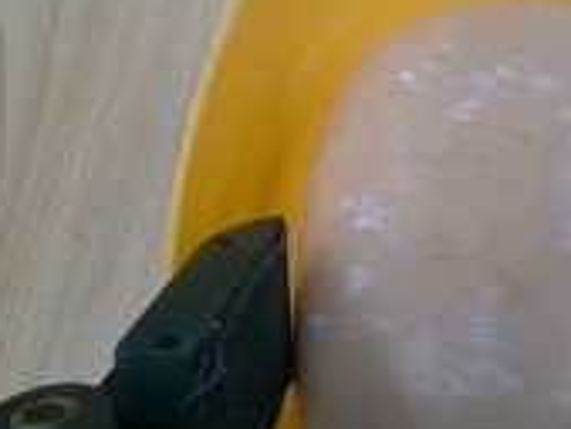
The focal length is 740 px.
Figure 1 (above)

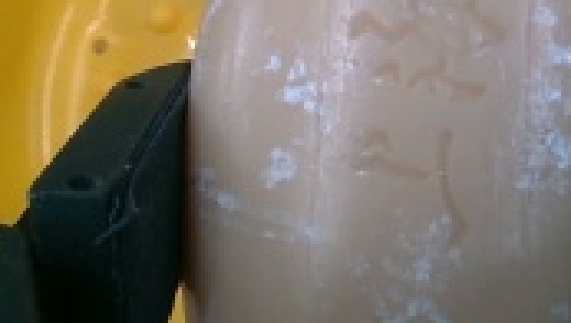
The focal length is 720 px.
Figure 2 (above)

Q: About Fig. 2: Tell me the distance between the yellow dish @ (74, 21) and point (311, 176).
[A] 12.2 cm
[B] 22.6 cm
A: [A] 12.2 cm
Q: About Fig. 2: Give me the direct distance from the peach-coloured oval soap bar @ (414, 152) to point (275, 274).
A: 2.0 cm.
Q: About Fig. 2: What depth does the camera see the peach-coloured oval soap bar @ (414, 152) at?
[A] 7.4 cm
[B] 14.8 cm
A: [A] 7.4 cm
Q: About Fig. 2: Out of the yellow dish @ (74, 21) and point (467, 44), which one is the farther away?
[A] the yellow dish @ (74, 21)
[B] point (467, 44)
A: [A] the yellow dish @ (74, 21)
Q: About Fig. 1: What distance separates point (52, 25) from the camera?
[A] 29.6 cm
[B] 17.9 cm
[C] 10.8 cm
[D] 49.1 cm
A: [B] 17.9 cm
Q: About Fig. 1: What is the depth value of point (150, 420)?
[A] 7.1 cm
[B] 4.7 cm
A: [A] 7.1 cm
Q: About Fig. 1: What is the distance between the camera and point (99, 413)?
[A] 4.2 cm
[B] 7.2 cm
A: [B] 7.2 cm
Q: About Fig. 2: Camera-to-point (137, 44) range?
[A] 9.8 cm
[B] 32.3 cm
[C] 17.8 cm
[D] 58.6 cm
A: [C] 17.8 cm
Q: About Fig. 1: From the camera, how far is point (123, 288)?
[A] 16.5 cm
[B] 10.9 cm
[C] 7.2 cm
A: [A] 16.5 cm
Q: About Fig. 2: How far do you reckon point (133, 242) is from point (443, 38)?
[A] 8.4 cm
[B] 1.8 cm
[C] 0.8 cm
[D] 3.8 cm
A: [D] 3.8 cm
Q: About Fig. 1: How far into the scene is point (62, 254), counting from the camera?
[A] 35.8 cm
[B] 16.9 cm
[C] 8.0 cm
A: [B] 16.9 cm
